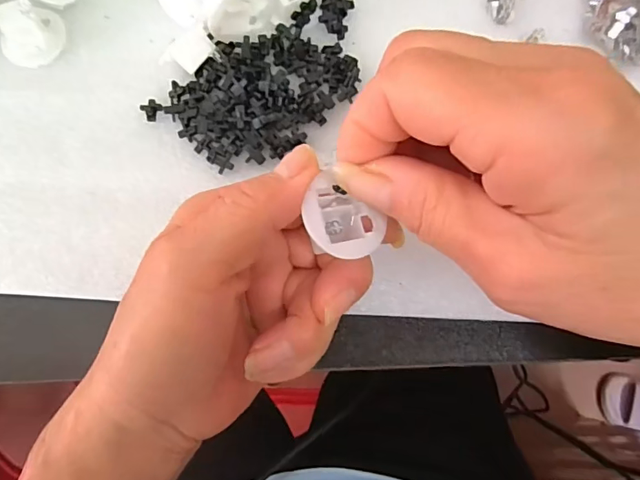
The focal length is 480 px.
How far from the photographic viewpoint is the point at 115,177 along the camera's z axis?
0.758 feet

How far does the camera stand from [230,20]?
0.24m

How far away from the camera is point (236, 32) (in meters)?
0.24

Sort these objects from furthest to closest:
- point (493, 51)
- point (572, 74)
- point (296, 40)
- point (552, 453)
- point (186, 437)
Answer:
1. point (552, 453)
2. point (296, 40)
3. point (186, 437)
4. point (493, 51)
5. point (572, 74)

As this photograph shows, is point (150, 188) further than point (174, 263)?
Yes

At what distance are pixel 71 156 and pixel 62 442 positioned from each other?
0.14 meters

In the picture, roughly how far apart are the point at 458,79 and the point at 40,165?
0.20 metres

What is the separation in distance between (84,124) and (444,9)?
19.2 cm

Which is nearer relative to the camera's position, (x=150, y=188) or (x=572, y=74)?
(x=572, y=74)

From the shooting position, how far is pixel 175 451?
0.18 m

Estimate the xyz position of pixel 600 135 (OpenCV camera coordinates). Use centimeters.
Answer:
(6.0, -2.2, 10.9)

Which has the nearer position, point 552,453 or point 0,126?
point 0,126

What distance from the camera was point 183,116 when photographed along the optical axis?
0.24m

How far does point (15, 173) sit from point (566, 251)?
0.24 meters

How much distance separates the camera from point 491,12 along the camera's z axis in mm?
257

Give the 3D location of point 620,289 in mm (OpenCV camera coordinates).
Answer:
(72, 12, 122)

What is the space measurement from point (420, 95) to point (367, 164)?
0.03 meters

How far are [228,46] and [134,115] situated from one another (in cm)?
5.9

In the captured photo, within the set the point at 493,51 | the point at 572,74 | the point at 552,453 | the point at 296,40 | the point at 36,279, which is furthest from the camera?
the point at 552,453

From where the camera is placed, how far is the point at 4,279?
0.735ft

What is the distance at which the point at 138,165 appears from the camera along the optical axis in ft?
0.77

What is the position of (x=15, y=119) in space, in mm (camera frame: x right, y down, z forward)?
(-154, -61, 239)

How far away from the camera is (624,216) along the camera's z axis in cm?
11.4
